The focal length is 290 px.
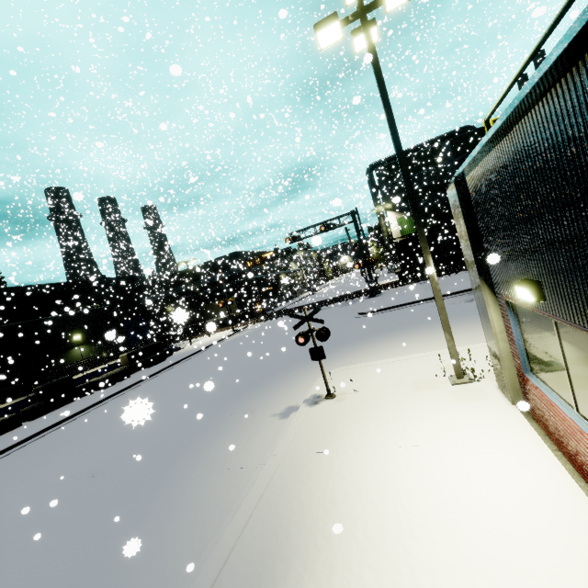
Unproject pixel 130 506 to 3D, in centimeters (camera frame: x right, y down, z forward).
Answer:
(-393, 510, 705)

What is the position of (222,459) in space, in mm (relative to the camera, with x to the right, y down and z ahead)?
(-1920, 4471, 7926)

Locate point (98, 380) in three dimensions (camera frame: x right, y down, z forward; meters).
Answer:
(-14.60, 6.49, 21.98)

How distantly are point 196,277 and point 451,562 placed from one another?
50.7 m

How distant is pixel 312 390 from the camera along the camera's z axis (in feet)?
33.2

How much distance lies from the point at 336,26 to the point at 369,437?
1016 cm

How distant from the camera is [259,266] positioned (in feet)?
178

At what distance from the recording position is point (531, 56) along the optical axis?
3973mm

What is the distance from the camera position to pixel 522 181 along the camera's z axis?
3.69 meters

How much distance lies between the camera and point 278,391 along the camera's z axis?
11.8 meters

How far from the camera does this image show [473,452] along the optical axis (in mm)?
5234

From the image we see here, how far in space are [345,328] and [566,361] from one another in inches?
627

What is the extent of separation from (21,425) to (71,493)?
45.6ft

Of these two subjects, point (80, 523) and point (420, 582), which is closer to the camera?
point (420, 582)

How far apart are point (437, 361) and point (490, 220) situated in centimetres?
572

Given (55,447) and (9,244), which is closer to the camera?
(9,244)

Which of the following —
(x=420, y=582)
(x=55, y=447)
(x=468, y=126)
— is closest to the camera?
(x=420, y=582)

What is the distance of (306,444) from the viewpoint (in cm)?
701

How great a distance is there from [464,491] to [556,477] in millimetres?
1281

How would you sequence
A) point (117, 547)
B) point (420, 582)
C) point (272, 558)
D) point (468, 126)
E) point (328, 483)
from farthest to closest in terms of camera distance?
point (468, 126) > point (117, 547) > point (328, 483) > point (272, 558) > point (420, 582)

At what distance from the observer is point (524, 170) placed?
357cm

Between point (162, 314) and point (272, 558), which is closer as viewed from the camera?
point (272, 558)

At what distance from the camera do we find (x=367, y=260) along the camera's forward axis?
29.2 m
